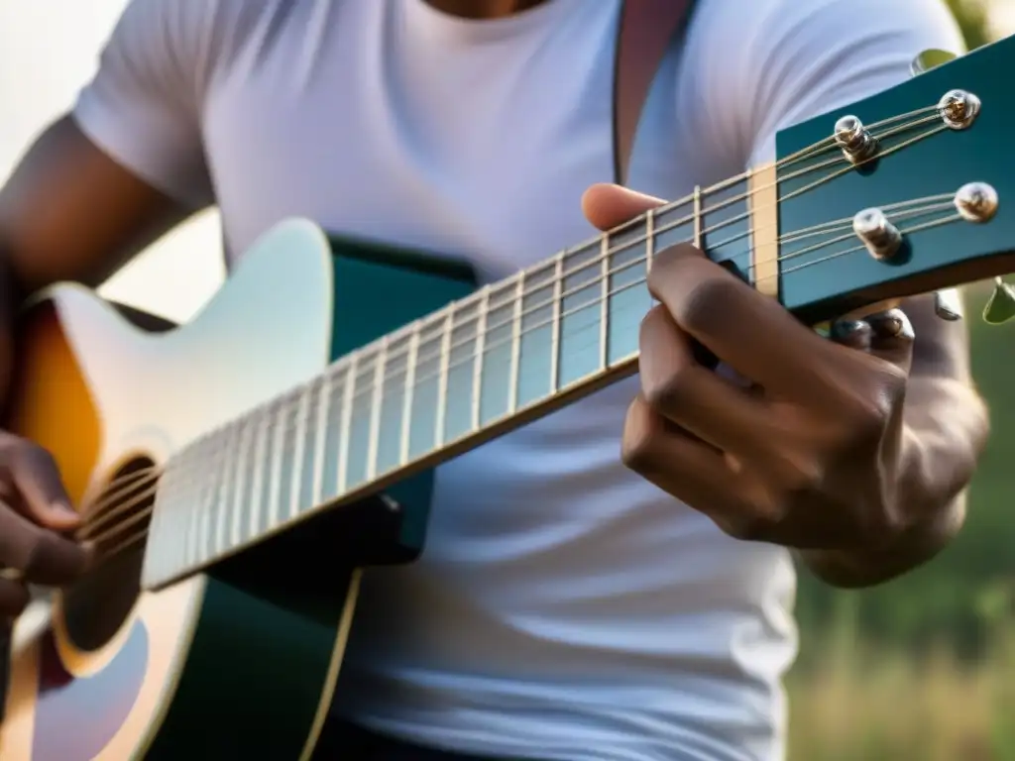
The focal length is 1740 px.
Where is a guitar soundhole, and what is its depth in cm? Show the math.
Location: (114, 557)
Edges: (85, 648), (140, 458)
Size in the image = √((140 − 85)² + (648 − 458)²) = 198 px
Real size ≈ 10.0 cm
Distance from the camera = focal length × real size / size in the image = 1740 × 10.0 / 198 = 87.9 cm
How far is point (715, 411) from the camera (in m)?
0.551
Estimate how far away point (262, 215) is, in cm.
88.5
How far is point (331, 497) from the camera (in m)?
0.729
